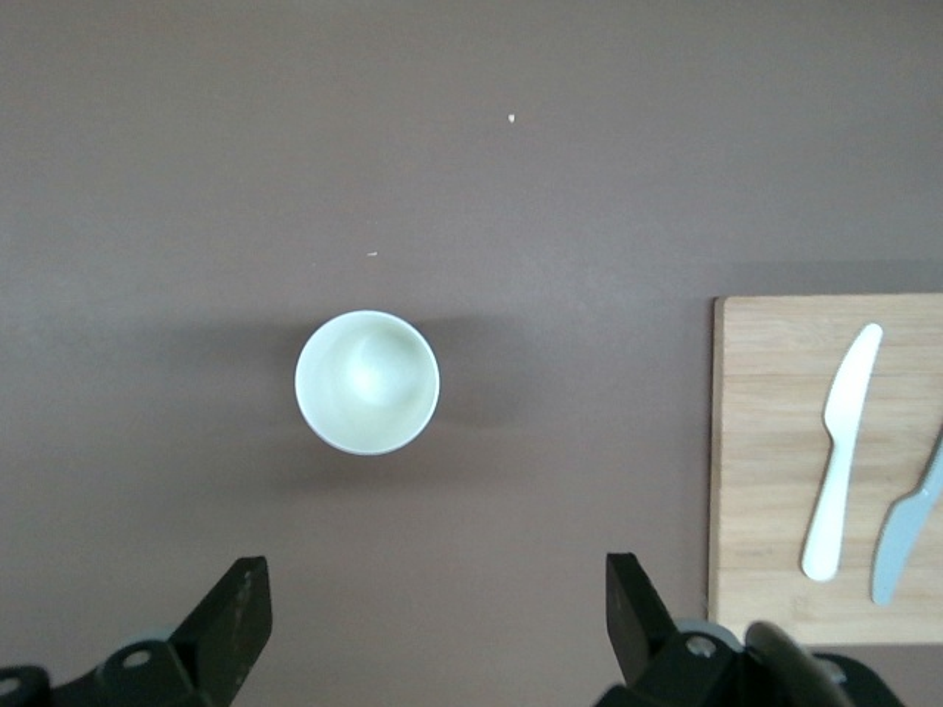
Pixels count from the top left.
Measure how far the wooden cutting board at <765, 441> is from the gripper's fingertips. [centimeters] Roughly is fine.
29
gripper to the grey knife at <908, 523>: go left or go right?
right
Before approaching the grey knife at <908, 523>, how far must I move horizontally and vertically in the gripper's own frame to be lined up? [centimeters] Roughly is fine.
right 30, then down 8
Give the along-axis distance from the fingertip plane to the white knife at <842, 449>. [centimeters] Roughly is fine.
20
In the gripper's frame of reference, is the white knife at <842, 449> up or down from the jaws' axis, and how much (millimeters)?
down 26
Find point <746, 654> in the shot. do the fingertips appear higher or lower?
higher
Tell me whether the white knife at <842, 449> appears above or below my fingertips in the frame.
above
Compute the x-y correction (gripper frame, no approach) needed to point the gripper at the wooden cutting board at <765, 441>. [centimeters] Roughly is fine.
right 20, then down 2
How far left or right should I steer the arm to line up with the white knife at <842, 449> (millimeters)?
right 253
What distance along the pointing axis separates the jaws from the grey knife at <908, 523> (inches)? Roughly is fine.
8
